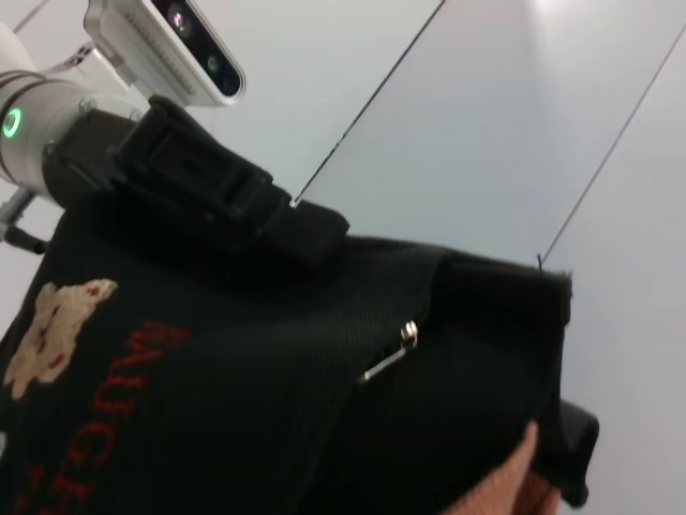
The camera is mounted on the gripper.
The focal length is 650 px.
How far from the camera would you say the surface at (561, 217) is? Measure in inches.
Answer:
28.3
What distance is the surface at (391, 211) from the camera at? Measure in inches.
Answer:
32.4
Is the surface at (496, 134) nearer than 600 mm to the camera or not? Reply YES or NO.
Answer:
NO
